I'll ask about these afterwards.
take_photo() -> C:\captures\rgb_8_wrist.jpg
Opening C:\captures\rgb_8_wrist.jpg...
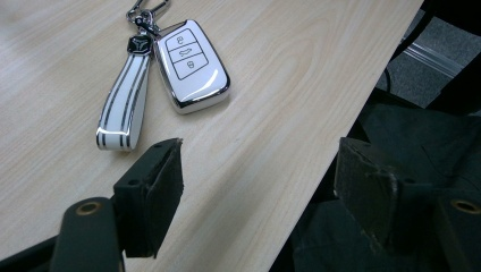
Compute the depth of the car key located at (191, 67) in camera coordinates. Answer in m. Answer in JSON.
{"value_m": 0.160}
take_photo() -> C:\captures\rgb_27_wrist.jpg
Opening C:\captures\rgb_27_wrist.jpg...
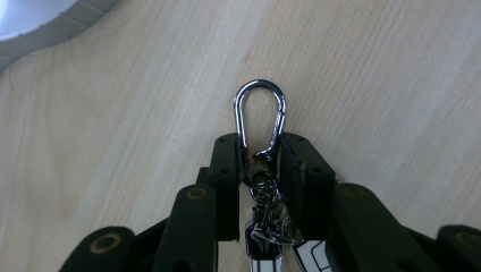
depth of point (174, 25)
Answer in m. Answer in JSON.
{"value_m": 0.107}
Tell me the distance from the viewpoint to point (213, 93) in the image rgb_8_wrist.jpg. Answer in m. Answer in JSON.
{"value_m": 0.157}
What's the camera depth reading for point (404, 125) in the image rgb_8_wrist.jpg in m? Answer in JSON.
{"value_m": 0.295}
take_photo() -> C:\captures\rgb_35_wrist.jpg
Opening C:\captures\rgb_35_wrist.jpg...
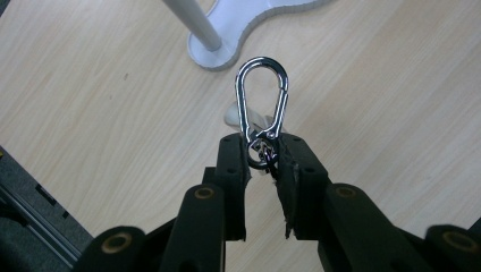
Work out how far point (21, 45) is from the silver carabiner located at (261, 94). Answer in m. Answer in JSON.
{"value_m": 0.337}
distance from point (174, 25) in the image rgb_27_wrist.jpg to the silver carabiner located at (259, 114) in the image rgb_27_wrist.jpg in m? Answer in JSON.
{"value_m": 0.053}
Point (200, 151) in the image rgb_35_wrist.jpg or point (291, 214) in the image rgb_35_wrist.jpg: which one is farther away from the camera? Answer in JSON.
{"value": "point (200, 151) in the image rgb_35_wrist.jpg"}
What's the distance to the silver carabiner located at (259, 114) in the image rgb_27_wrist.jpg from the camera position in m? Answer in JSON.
{"value_m": 0.109}
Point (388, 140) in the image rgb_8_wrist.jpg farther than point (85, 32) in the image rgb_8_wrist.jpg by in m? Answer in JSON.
{"value_m": 0.102}
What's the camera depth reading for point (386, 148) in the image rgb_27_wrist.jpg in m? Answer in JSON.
{"value_m": 0.105}
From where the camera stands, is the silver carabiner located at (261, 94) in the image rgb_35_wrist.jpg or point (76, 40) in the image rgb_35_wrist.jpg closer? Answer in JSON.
{"value": "silver carabiner located at (261, 94) in the image rgb_35_wrist.jpg"}
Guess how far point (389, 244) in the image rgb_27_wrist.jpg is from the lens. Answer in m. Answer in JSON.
{"value_m": 0.051}
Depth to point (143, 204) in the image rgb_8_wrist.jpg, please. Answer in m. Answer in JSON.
{"value_m": 0.066}
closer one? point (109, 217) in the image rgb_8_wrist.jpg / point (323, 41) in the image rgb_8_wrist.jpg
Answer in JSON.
{"value": "point (109, 217) in the image rgb_8_wrist.jpg"}
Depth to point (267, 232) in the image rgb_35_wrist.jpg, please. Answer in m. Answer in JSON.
{"value_m": 0.276}
